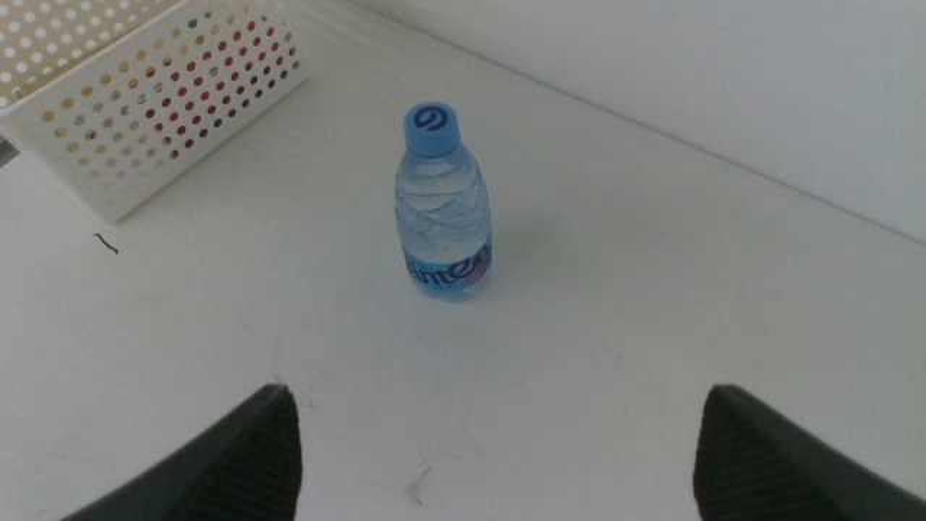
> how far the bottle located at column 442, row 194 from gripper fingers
~11.4 inches
